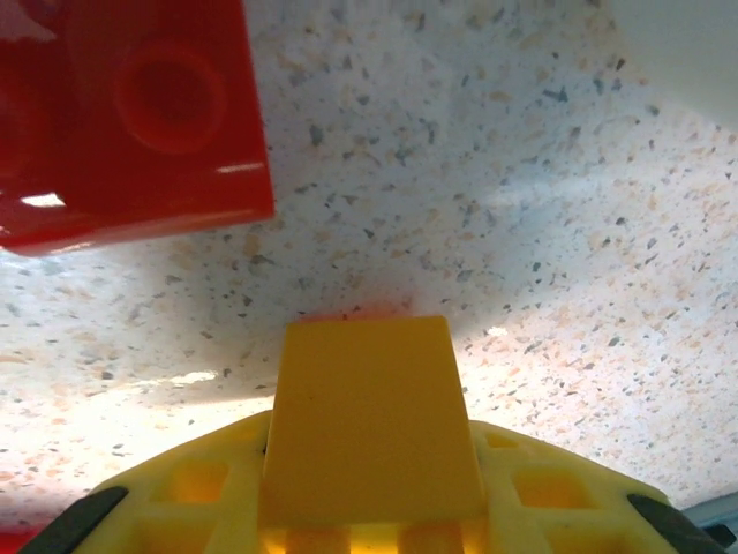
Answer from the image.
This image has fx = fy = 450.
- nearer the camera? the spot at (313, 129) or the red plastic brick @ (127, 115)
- the red plastic brick @ (127, 115)
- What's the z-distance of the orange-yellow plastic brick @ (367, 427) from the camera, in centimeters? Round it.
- 7 cm
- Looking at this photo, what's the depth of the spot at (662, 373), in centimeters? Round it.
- 15 cm
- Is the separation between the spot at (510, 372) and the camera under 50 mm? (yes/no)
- no
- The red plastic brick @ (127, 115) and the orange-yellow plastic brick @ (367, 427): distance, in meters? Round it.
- 0.05 m
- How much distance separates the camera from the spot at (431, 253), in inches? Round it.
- 4 in
